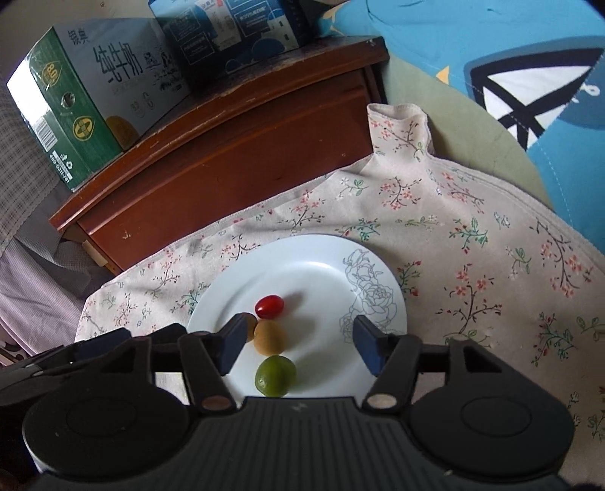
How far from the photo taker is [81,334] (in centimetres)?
34.8

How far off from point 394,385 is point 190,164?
0.315 meters

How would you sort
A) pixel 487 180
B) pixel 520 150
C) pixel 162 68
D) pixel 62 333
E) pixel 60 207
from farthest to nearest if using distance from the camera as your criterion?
pixel 62 333, pixel 162 68, pixel 60 207, pixel 487 180, pixel 520 150

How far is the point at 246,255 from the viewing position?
30.1 cm

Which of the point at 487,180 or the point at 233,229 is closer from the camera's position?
the point at 487,180

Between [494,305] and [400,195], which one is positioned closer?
[494,305]

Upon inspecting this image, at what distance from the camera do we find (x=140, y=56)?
0.992 ft

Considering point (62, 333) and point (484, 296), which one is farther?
point (62, 333)

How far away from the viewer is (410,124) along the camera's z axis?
0.239 metres

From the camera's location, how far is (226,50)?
15.49 inches

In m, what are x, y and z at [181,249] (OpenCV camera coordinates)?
(-0.161, -0.006, 0.365)

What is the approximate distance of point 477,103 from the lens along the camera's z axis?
0.481 feet

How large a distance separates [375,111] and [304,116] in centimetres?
8.6

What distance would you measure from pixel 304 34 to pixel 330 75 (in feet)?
0.729

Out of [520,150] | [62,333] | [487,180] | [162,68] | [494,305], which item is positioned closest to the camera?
[520,150]

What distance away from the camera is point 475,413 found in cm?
4.6

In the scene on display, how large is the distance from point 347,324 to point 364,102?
0.250m

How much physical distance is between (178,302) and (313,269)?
167 mm

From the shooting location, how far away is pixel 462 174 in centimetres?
17.9

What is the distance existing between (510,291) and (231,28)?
0.537 m

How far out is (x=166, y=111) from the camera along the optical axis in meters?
0.365

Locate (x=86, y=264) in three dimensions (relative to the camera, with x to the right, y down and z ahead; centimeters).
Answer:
(-46.8, 2.4, 49.1)

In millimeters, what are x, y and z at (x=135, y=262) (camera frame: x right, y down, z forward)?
(-251, 13, 383)
